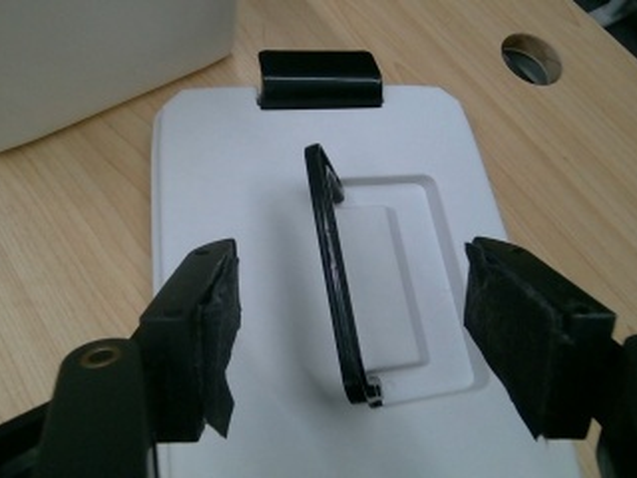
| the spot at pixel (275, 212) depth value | 8.3 inches |
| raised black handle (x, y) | (339, 269) |
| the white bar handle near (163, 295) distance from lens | no white bar handle visible |
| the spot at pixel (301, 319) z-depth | 7.6 inches |
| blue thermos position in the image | no blue thermos visible |
